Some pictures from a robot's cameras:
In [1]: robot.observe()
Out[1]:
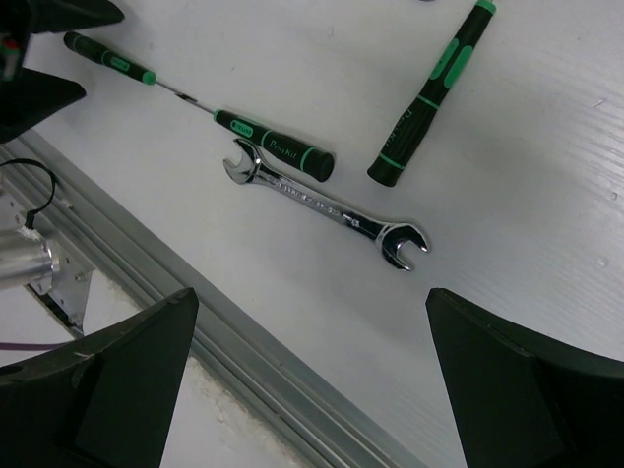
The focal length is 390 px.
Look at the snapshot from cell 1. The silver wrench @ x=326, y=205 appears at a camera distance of 9.7 inches.
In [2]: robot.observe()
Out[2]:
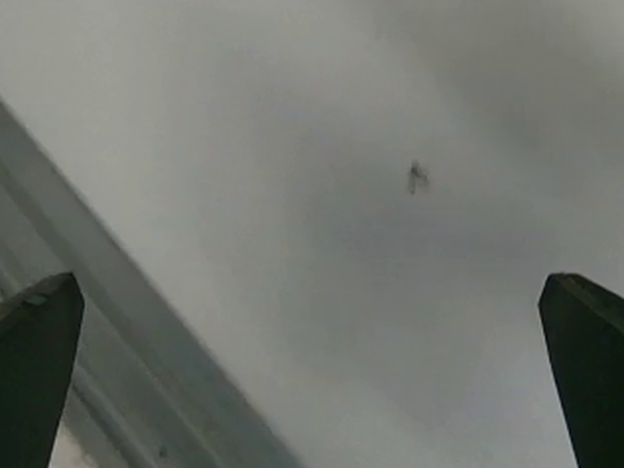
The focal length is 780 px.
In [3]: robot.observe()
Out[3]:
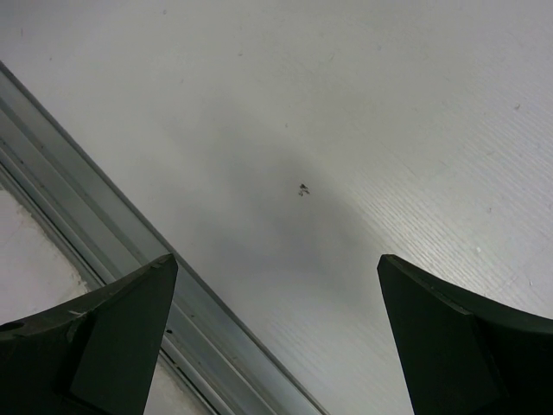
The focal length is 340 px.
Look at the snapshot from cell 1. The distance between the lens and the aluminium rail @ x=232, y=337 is 13.1 inches.
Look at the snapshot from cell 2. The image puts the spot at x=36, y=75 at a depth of 13.8 inches.
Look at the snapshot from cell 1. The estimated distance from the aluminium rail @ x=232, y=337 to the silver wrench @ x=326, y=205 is 6.2 inches.
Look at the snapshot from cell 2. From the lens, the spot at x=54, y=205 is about 14.3 inches away.
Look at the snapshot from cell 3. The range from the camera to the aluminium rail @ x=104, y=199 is 12.6 inches.
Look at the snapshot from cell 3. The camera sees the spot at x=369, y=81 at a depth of 10.6 inches.
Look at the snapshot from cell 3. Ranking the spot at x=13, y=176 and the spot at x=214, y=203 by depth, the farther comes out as the spot at x=13, y=176.
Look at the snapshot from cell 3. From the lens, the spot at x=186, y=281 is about 11.7 inches away.
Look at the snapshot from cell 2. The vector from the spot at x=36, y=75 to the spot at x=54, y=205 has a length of 2.4 inches.
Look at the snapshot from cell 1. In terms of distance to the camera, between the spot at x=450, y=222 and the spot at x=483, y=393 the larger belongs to the spot at x=450, y=222.
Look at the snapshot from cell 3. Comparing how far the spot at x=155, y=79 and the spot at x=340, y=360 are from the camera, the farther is the spot at x=155, y=79.
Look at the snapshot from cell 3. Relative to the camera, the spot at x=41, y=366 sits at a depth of 2.6 inches.
